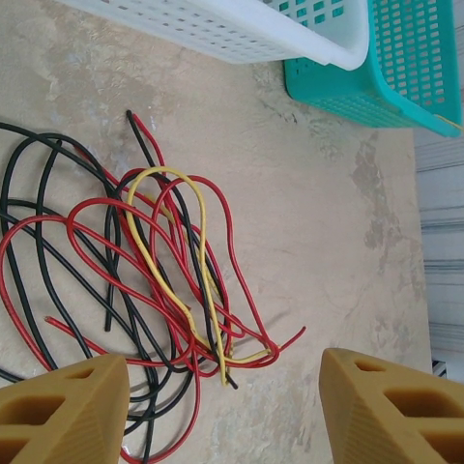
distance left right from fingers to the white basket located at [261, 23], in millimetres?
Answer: right by 20 millimetres
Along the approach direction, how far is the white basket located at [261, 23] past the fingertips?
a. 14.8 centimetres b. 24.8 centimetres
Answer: a
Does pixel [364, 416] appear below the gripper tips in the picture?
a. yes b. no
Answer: a
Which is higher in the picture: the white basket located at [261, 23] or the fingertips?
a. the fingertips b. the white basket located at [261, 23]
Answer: b
